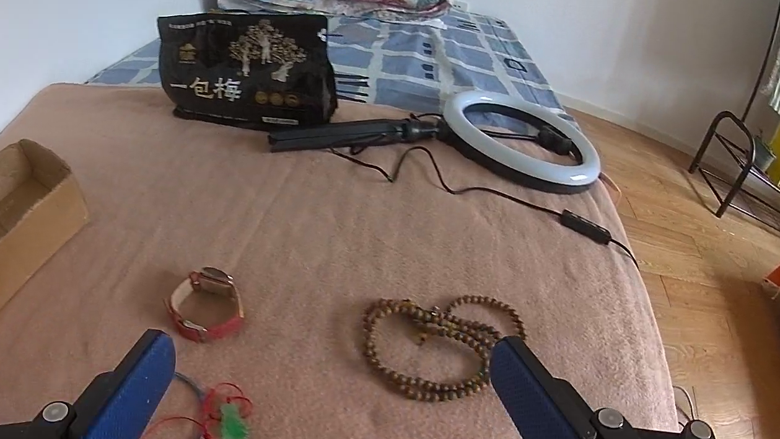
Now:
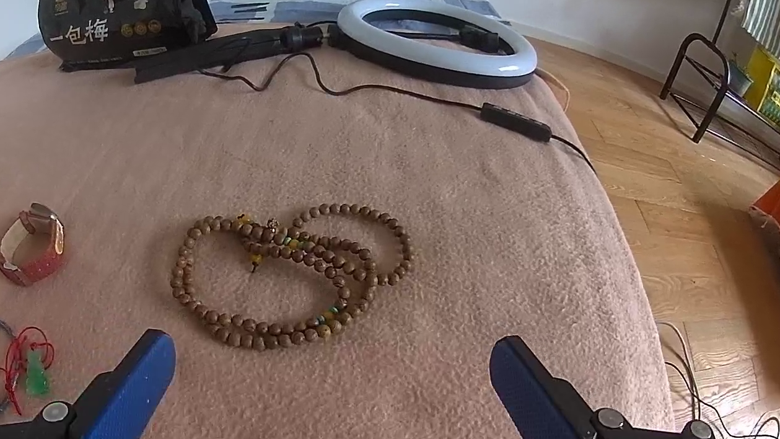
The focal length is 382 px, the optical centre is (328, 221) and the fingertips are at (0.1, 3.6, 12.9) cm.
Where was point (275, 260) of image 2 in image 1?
[436, 337]
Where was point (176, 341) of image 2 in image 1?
[367, 396]
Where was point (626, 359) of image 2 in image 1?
[652, 410]
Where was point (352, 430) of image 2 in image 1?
out of view
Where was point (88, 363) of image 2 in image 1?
[290, 414]
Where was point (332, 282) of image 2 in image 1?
[478, 354]
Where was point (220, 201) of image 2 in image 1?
[385, 285]
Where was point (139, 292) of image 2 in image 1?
[331, 357]
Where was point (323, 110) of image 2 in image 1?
[448, 208]
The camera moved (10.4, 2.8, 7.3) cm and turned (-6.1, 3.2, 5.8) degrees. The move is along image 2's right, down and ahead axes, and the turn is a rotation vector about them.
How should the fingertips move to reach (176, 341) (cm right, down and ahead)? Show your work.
Same point in image 1: (367, 396)
Lens distortion: too large to triangulate
Depth by eye ≈ 18.0 cm
Right of the camera ≈ -7.9 cm
Down from the camera ≈ 6.2 cm
From the fingertips = (right, down, depth) - fingertips = (-7.9, 6.2, 18.0) - (0.1, 3.6, 12.9) = (-8.0, 2.6, 5.1) cm
Would the fingertips close on that exact spot? no
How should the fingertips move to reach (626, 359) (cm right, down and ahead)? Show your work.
Same point in image 1: (652, 410)
Lens distortion: too large to triangulate
Depth by eye ≈ 16.8 cm
Right of the camera ≈ 18.1 cm
Down from the camera ≈ 8.4 cm
From the fingertips = (right, down, depth) - fingertips = (18.1, 8.4, 16.8) - (0.1, 3.6, 12.9) = (18.0, 4.8, 3.9) cm
Would the fingertips close on that exact spot? no
